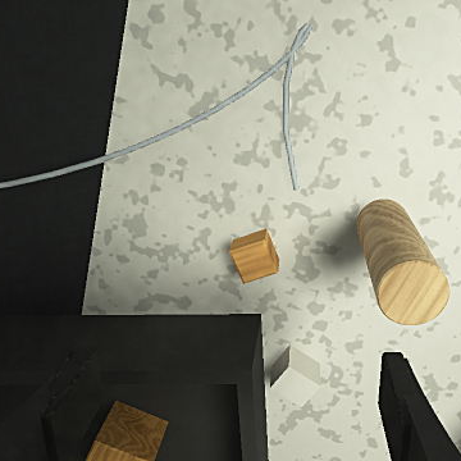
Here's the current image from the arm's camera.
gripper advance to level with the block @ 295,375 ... 10.3 cm
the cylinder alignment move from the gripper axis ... 5.7 cm right / 2.1 cm up
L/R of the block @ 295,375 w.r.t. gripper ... right
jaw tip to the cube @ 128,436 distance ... 17.3 cm
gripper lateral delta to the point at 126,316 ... 8.2 cm left
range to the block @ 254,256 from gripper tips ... 10.4 cm
